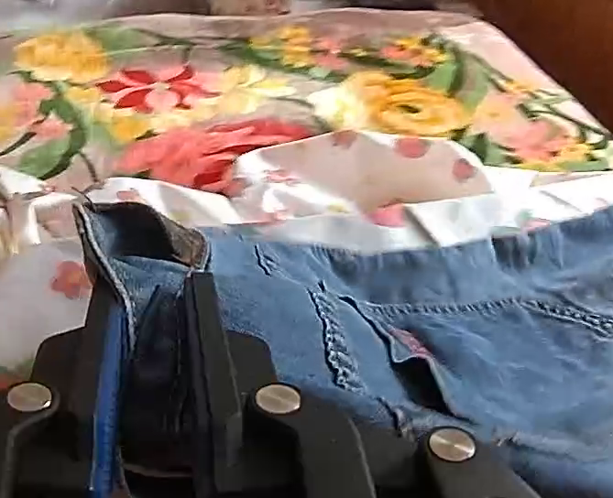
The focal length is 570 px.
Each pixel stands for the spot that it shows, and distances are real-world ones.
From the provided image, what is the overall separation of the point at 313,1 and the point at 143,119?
1248 millimetres

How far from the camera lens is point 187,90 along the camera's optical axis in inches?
41.32

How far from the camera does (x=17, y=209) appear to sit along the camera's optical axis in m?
0.585

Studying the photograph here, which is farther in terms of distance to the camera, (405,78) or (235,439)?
(405,78)

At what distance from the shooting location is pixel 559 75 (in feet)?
5.819

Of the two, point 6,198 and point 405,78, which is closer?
point 6,198

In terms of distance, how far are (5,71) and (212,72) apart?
431mm

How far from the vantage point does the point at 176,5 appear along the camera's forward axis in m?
1.831

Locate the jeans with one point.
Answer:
(582, 345)

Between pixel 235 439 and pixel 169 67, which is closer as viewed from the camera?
pixel 235 439

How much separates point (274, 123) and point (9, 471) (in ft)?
3.132

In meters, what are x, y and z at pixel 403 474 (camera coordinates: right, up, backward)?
(0.015, -0.032, -0.075)

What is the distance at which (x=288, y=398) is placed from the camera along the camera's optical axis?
8.4 cm

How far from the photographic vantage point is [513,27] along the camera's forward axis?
6.369 feet

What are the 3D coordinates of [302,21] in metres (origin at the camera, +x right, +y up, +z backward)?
(0.007, 0.557, -1.337)

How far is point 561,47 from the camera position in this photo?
68.18 inches

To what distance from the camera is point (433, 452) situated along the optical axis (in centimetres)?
7.5

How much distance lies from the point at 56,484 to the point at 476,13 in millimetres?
2352
